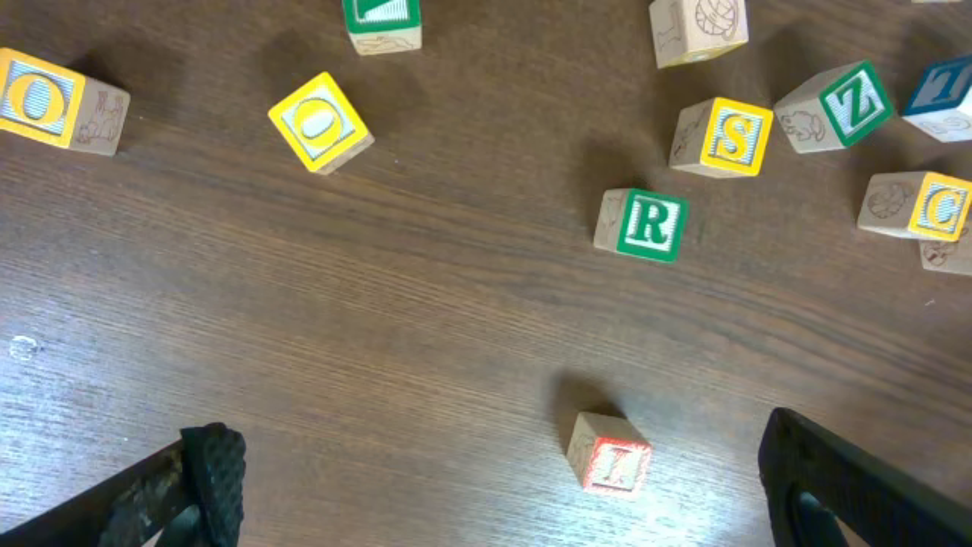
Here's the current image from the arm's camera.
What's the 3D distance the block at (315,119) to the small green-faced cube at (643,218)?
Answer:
5.9 inches.
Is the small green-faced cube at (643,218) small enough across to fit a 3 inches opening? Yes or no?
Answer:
Yes.
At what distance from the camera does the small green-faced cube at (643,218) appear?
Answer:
8.9 inches.
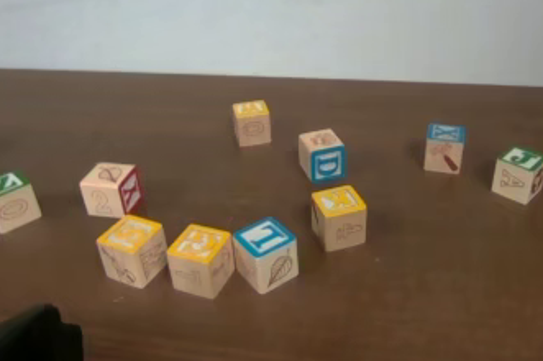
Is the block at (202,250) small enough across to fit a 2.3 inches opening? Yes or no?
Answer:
Yes.
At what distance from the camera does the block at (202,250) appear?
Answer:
12.9 inches.
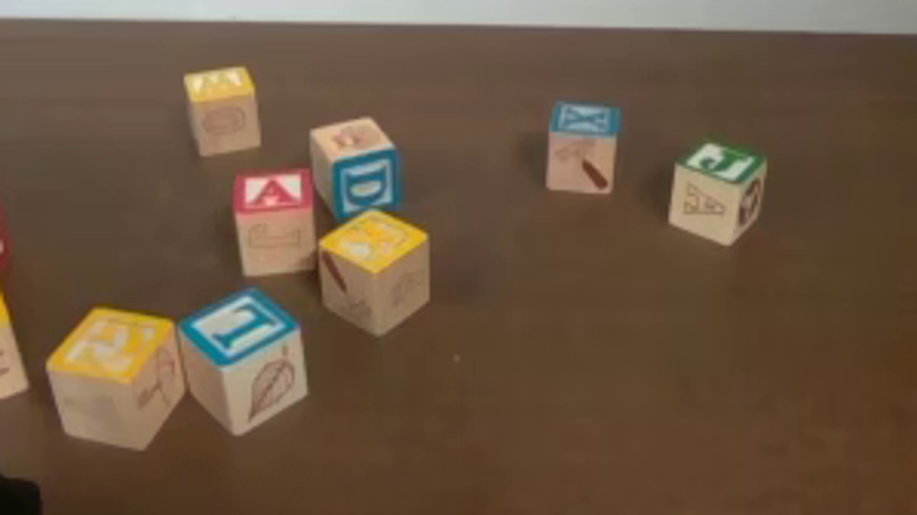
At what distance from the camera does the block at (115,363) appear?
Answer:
12.4 inches.
